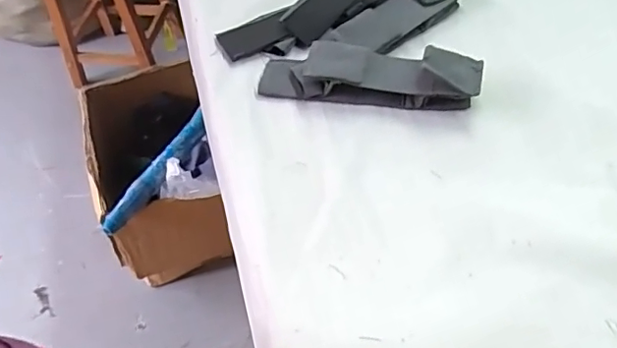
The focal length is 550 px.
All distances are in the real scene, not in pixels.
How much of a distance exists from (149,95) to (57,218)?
1.218ft

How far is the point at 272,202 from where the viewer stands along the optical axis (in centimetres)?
42.7

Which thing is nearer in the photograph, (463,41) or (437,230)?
(437,230)

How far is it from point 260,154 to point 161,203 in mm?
610

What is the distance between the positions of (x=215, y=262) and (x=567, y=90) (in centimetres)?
90.8

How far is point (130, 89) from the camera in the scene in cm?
129.4

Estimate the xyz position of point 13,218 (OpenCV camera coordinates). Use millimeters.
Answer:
(-729, 110, 1352)

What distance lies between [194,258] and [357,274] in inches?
31.34

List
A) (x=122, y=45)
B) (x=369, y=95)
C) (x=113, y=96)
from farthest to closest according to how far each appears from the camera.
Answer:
(x=122, y=45) > (x=113, y=96) > (x=369, y=95)

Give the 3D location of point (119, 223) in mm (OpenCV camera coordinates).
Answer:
(-337, 88, 975)

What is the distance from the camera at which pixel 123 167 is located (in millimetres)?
1343

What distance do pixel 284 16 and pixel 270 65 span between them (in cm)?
6.3

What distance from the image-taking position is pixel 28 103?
5.206 ft

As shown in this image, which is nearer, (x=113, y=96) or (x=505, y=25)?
(x=505, y=25)

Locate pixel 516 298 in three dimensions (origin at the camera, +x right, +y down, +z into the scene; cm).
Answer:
(13.8, 8.2, 36.3)

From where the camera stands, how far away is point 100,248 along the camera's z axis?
125.7 cm

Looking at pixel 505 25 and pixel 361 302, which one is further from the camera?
pixel 505 25

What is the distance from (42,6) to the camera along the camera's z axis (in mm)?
1630

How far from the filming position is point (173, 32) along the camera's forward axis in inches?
66.86

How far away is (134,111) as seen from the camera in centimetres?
131.8

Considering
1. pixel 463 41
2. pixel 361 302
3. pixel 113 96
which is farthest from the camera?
pixel 113 96

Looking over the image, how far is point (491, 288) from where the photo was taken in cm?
36.8

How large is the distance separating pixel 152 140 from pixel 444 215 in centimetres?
105.5
